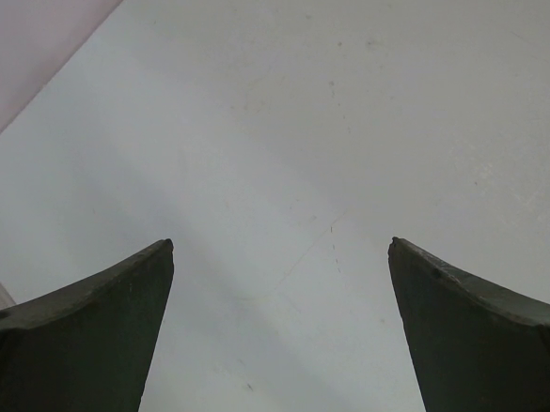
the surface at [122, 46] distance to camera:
0.465 meters
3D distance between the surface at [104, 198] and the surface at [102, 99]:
0.126 meters
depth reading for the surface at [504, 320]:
0.070 meters
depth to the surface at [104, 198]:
0.464 meters
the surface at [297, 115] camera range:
0.424 meters
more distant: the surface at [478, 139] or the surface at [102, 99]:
the surface at [102, 99]
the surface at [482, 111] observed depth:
0.387 meters
